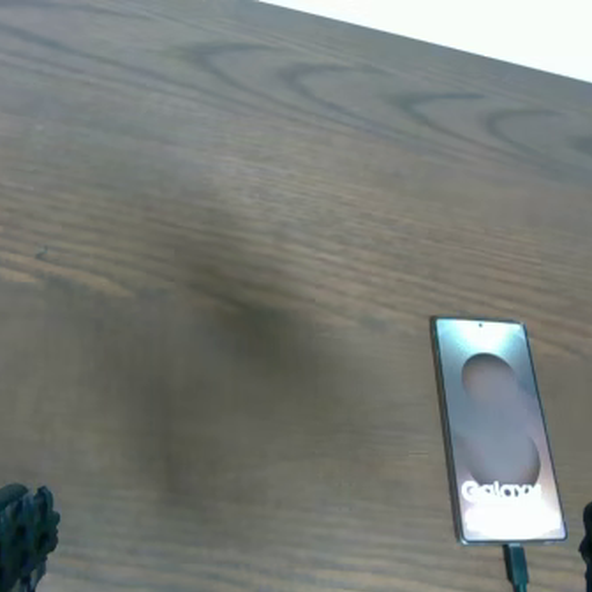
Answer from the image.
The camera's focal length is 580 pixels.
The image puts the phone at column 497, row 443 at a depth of 15.8 inches.
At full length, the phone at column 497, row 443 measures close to 6.3 inches.
